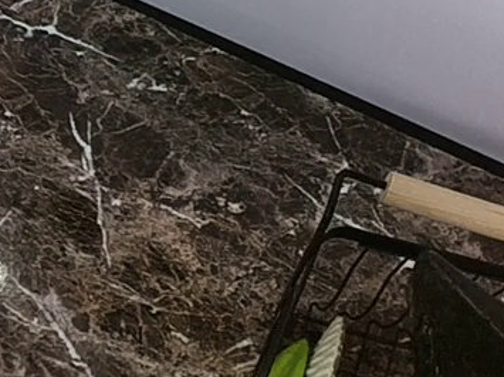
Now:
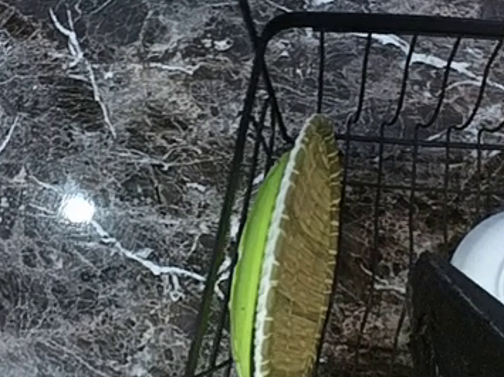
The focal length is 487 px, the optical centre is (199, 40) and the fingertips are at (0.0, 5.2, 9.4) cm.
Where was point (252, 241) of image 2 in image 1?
out of view
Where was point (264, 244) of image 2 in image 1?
out of view
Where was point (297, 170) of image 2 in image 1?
[334, 369]
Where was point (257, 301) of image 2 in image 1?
out of view
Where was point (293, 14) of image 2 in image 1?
[352, 230]
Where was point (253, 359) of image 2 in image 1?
out of view
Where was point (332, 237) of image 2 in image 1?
out of view
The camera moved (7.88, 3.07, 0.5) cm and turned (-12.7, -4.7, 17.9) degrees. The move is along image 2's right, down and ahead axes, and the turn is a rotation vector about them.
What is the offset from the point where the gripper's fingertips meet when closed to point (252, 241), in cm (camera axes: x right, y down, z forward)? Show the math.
Match in image 1: out of view, so can't triangulate
Depth by eye ≈ 21.4 cm
Right of the camera ≈ 2.5 cm
Down from the camera ≈ 9.4 cm
Offset = (right, down, depth) − fingertips = (2.5, 9.4, 21.4) − (0.0, 5.2, 9.4) = (2.5, 4.2, 12.0) cm
If I closed now, would that point be between the fingertips? no
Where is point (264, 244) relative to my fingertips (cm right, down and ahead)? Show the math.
Match in image 1: out of view, so can't triangulate
Depth by eye ≈ 20.6 cm
Right of the camera ≈ 3.0 cm
Down from the camera ≈ 9.2 cm
Offset = (right, down, depth) − fingertips = (3.0, 9.2, 20.6) − (0.0, 5.2, 9.4) = (3.0, 4.0, 11.2) cm
If I closed now, would that point be between the fingertips? no
